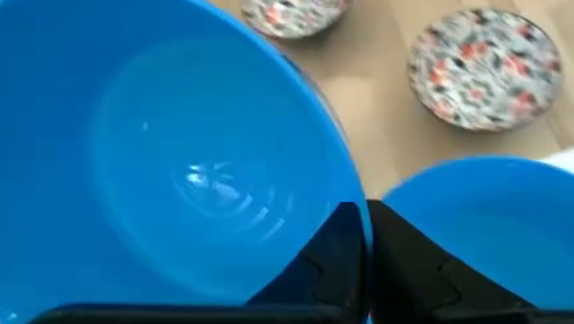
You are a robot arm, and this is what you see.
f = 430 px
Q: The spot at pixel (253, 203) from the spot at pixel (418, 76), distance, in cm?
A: Just about 28cm.
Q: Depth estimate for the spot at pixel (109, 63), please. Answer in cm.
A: 13cm from the camera.
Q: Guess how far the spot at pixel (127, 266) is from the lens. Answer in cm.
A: Maybe 16cm.
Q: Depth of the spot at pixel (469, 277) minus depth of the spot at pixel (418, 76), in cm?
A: Around -31cm, I think.
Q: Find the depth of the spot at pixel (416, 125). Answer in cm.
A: Estimated at 42cm.
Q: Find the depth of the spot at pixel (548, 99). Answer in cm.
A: About 33cm.
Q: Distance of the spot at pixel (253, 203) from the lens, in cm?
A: Roughly 14cm from the viewpoint.
